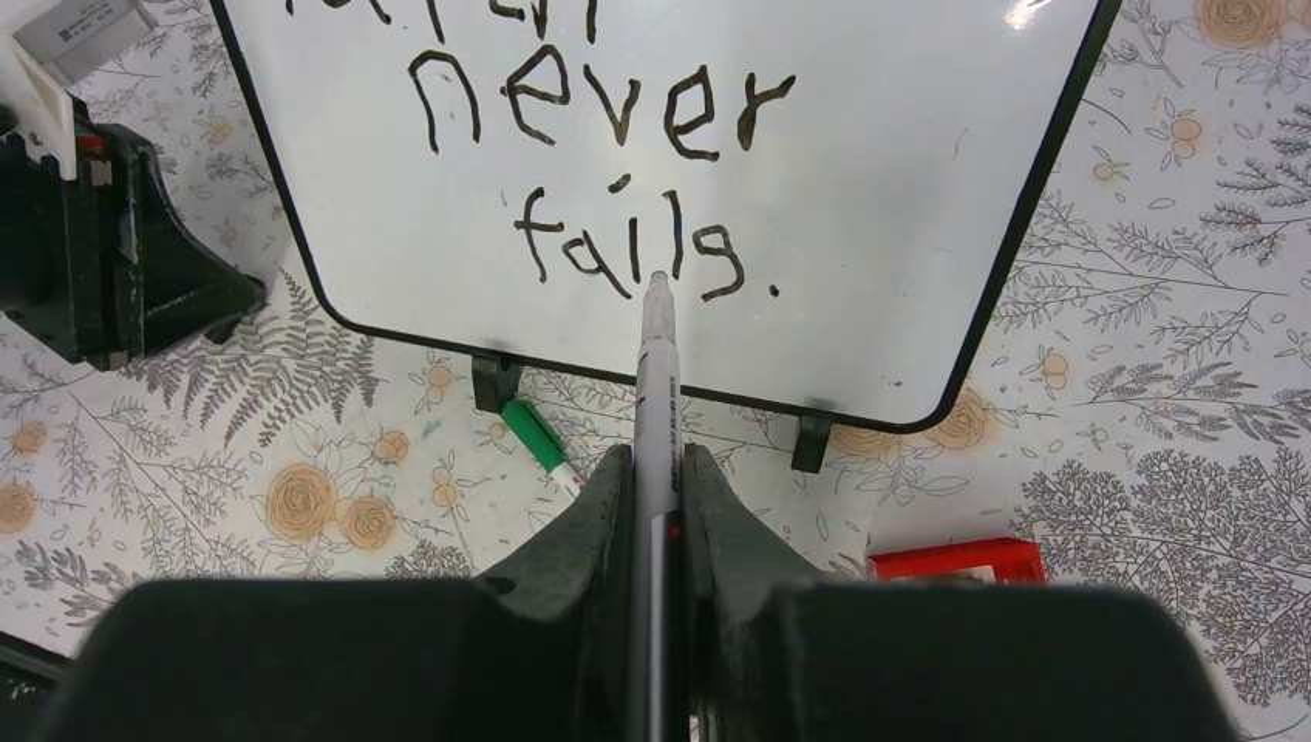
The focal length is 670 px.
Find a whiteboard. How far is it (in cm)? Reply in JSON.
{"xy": [807, 173], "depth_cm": 23.0}
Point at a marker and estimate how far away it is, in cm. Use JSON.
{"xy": [521, 418], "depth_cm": 32.6}
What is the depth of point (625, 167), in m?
0.245
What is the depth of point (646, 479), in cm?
12.6
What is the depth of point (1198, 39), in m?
0.320
